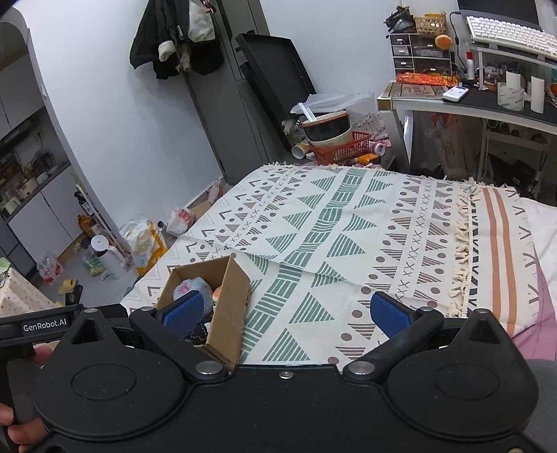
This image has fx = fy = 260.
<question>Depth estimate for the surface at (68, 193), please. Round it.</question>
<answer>Maybe 72 inches.</answer>
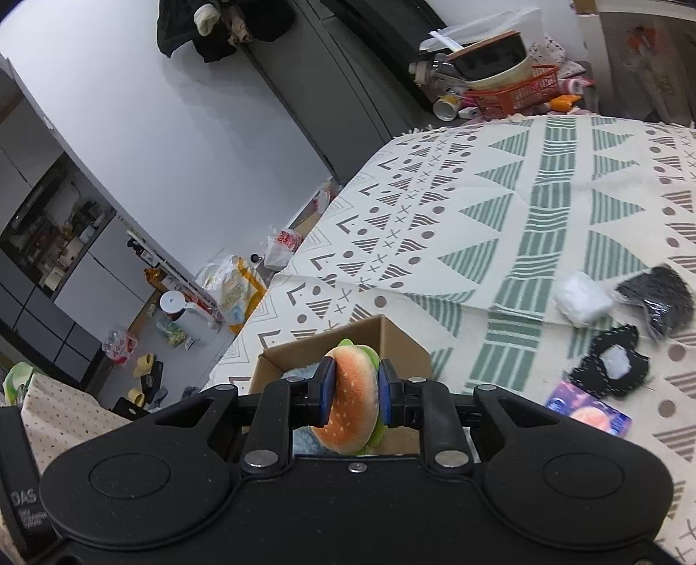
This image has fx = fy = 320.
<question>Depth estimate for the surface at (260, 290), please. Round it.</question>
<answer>Maybe 51 inches.</answer>
